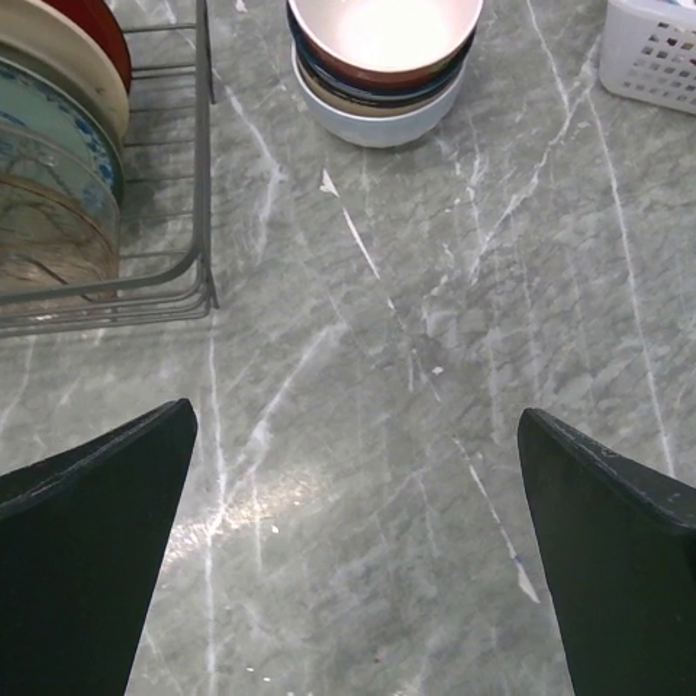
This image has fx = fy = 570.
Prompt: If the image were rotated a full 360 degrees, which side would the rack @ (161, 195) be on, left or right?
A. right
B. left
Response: B.

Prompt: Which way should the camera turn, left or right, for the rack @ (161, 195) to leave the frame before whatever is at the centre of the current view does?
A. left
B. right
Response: B.

